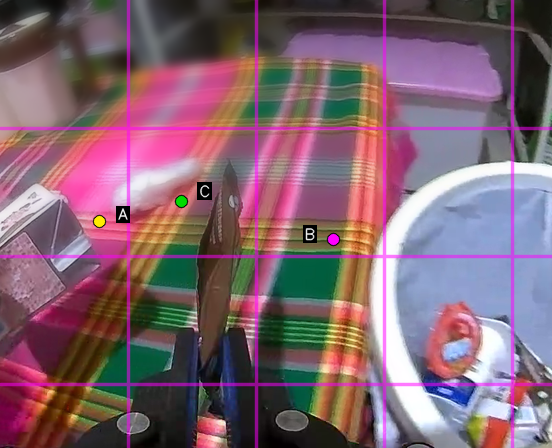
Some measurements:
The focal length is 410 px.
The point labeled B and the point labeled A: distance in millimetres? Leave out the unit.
171

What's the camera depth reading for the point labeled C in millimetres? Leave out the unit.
294

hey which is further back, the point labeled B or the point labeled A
point labeled A

